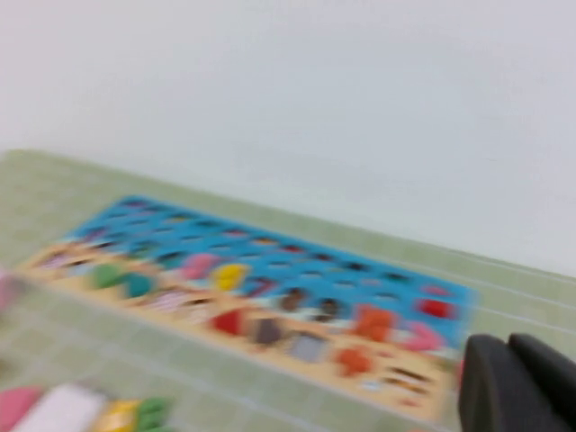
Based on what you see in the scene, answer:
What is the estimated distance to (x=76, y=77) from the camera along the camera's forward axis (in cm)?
72.5

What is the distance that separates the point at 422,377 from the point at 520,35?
32.3 cm

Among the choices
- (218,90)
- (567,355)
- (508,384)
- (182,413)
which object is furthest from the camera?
(218,90)

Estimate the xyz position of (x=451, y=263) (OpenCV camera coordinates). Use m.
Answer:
(0.190, 0.045, 0.609)

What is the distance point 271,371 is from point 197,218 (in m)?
0.252

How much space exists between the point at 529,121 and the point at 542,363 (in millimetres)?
496

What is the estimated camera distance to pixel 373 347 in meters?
0.494

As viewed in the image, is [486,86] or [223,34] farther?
[223,34]

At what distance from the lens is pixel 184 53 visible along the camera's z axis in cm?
64.7

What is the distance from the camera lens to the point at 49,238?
625mm

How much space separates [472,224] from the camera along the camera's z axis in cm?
61.0

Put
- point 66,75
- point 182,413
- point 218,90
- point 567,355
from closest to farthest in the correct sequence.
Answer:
1. point 182,413
2. point 567,355
3. point 218,90
4. point 66,75

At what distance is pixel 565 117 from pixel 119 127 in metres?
0.537

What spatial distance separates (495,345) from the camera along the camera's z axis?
106 millimetres

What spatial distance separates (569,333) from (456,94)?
25.6 centimetres

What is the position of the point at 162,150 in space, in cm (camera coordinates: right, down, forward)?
(-15.9, -9.7, 73.0)

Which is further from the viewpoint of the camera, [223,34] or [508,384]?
[223,34]

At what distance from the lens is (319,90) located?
1.984 feet

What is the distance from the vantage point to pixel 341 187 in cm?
65.2

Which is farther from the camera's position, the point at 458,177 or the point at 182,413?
the point at 458,177

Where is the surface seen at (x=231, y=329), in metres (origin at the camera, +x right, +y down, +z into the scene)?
(-0.046, 0.100, 0.508)

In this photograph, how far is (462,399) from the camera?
0.117m

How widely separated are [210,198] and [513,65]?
0.383m
